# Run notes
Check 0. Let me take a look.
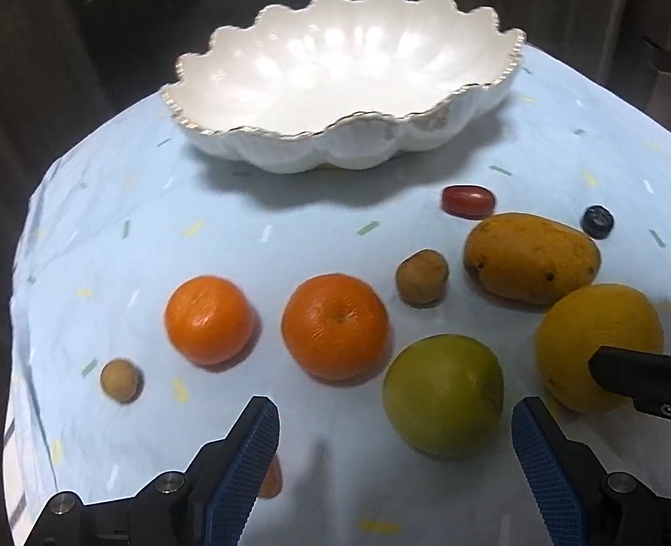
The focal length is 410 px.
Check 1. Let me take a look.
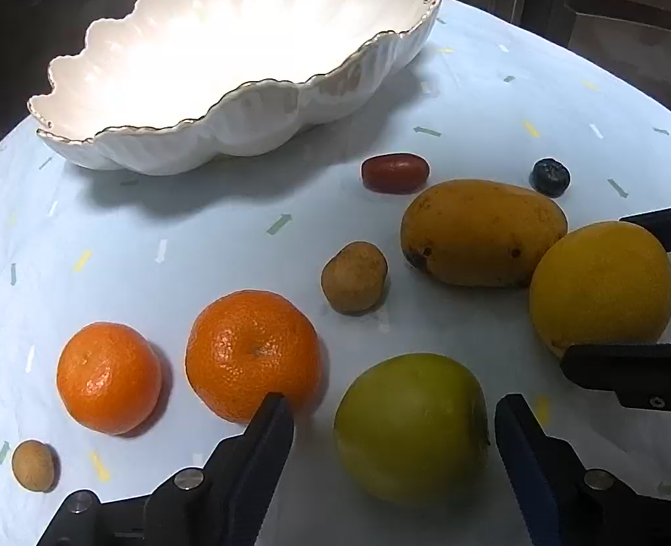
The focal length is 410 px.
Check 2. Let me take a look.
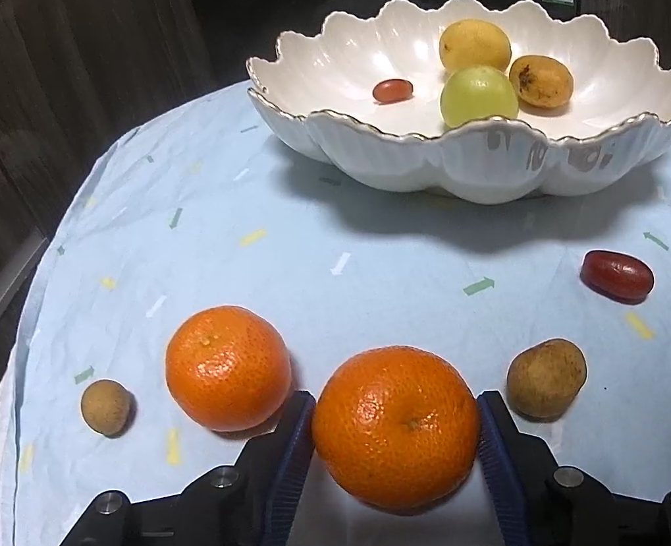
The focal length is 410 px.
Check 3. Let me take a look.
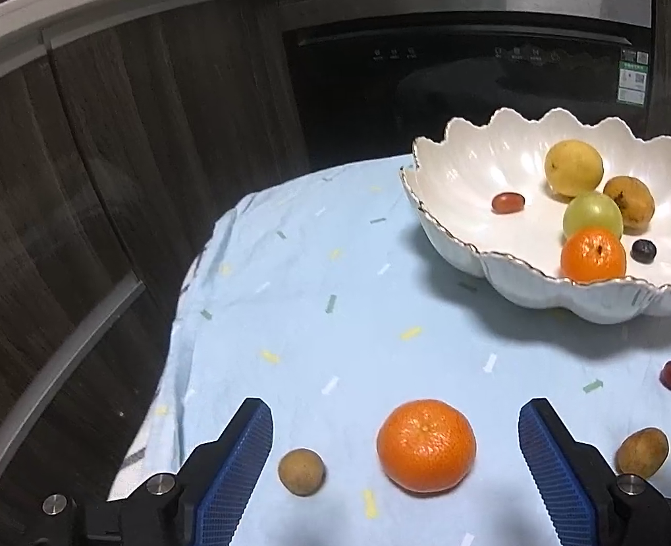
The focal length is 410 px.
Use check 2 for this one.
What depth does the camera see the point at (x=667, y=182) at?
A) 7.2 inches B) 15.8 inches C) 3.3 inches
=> A)
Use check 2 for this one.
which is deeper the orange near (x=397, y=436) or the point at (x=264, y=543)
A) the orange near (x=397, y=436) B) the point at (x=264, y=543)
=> A)
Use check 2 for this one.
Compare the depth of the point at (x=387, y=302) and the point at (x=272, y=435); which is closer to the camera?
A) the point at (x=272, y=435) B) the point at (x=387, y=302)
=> A)
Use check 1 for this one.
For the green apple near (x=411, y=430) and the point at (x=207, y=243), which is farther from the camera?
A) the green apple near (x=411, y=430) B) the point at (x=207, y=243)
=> B)
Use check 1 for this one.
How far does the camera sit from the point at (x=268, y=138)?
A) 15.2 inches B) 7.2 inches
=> B)
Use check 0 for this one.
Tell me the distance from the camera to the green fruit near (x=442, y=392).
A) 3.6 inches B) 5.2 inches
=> B)
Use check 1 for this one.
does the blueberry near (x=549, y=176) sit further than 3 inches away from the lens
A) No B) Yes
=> B)
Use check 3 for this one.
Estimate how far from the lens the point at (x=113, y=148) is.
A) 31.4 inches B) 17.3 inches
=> B)
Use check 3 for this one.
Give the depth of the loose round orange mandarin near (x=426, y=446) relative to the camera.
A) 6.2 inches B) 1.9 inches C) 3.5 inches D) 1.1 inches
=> A)
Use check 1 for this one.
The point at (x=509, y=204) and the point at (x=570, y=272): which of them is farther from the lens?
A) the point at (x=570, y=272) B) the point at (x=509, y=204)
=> B)
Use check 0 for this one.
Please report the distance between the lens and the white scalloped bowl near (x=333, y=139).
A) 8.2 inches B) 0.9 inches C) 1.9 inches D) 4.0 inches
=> A)
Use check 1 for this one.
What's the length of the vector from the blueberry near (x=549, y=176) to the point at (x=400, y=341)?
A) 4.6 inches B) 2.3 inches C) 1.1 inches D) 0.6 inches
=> A)
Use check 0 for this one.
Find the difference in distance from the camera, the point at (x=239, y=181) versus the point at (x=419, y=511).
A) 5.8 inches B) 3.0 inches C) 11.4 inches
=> A)
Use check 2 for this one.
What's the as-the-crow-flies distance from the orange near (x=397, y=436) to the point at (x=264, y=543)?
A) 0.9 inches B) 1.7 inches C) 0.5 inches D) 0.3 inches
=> B)
